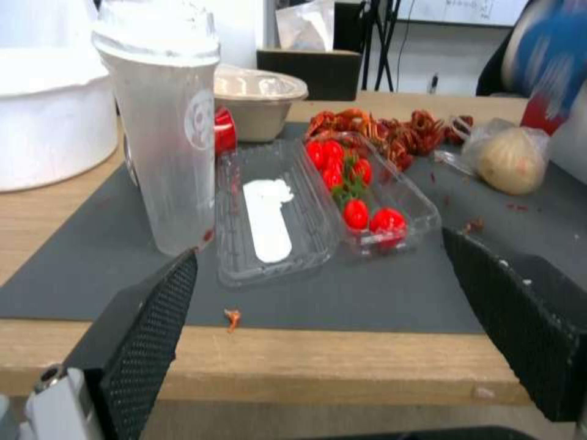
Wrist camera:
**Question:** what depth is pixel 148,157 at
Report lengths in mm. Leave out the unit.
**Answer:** 234

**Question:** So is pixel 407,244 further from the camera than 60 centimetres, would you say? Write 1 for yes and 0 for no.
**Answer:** 0

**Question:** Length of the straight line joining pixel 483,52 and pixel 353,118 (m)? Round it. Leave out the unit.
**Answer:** 2.94

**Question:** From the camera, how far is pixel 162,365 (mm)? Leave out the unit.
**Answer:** 90

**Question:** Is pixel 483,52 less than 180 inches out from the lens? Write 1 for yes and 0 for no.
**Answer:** 1

